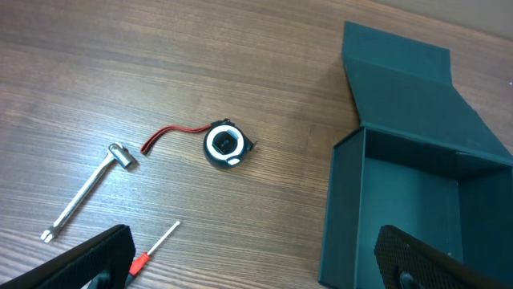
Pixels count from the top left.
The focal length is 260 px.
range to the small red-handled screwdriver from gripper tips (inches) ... 9.8
